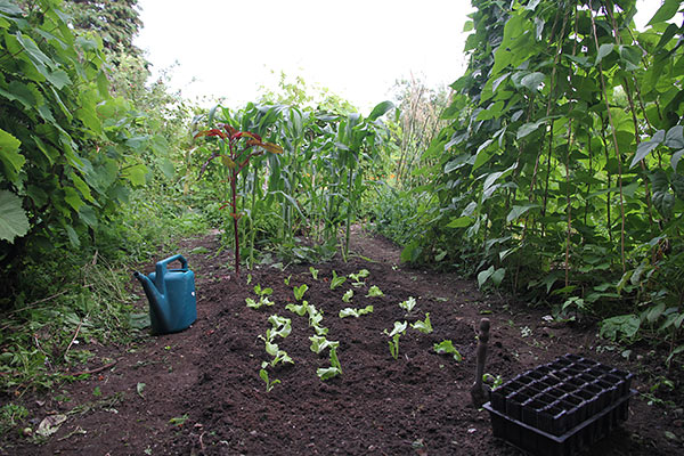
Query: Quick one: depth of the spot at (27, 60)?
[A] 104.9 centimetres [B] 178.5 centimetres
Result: B
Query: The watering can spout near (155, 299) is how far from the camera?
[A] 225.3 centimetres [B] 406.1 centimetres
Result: A
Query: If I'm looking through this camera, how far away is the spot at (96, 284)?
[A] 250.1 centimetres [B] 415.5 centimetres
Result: A
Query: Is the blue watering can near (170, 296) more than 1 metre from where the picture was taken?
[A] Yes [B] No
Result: A
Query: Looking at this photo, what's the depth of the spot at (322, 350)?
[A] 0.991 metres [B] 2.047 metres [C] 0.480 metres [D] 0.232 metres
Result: B
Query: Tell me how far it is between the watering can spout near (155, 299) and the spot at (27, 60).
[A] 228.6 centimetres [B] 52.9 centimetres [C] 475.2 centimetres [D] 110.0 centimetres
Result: D
